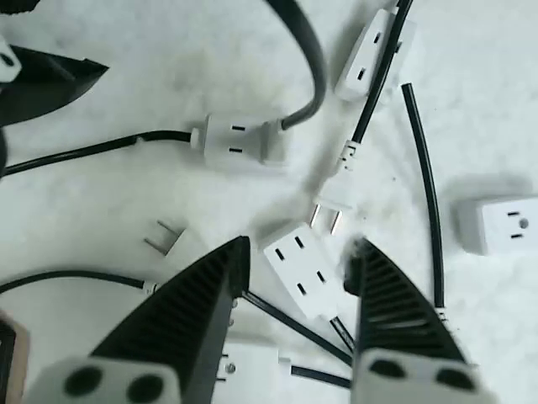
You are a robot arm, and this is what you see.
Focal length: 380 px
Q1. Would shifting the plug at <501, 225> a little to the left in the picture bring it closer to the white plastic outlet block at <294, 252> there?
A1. yes

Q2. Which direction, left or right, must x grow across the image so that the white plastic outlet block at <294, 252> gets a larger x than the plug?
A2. left

